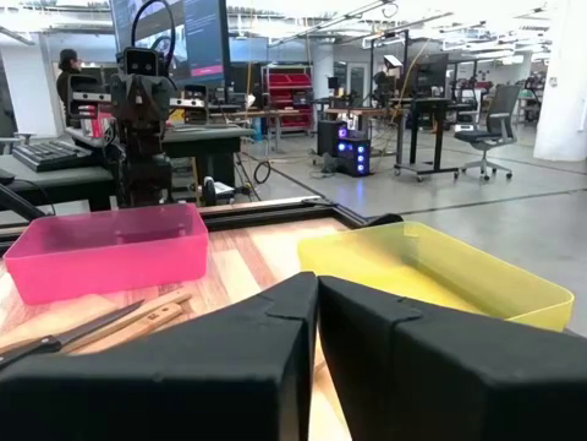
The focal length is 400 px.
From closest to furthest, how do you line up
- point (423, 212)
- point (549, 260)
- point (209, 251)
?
point (209, 251) < point (549, 260) < point (423, 212)

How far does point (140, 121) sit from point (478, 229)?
3254 millimetres

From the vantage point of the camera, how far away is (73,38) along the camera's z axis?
15.437 feet

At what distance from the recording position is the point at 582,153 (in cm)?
551.5

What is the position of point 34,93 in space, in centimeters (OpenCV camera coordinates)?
(-311.7, -152.4, 467.2)

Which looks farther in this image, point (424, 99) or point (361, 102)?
point (361, 102)

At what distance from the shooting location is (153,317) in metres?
0.47

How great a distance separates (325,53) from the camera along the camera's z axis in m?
5.29

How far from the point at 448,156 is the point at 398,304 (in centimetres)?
605.4

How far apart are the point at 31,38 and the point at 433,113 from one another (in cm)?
486.7

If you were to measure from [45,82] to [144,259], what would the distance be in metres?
5.28

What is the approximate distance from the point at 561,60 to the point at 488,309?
6.24 meters

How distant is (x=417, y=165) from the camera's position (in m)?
5.27

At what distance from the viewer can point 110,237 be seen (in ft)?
2.23

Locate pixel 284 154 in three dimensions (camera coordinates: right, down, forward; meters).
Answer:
(-0.141, -0.963, 5.870)

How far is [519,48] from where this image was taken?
5365 mm

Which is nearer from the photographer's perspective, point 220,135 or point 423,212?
point 220,135

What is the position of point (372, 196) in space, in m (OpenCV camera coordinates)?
(0.839, -0.254, 4.276)

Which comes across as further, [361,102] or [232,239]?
[361,102]

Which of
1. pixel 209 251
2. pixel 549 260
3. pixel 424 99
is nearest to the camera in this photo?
pixel 209 251

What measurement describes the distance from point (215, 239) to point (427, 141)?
18.360ft

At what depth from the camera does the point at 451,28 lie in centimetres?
511.7

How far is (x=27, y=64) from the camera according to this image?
458.1 centimetres
